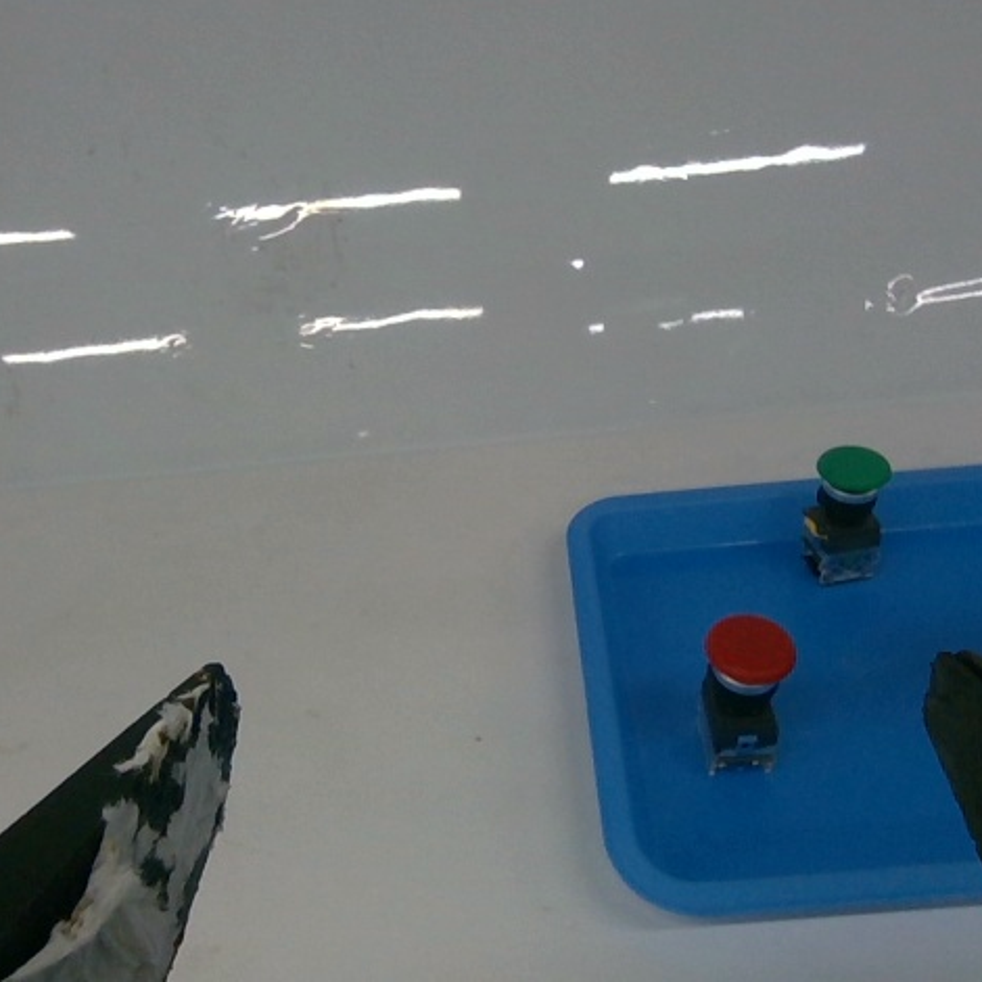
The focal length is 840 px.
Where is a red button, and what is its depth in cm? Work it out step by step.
Position in the image: (749, 648)
Edge pixels: (707, 649), (795, 649)
Apparent size = 795 − 707 = 88 px
True size ≈ 3.7 cm
Distance = focal length × true size / apparent size = 840 × 3.7 / 88 = 35.3 cm
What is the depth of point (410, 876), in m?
0.376
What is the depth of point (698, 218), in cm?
62.2
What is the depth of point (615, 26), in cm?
58.9
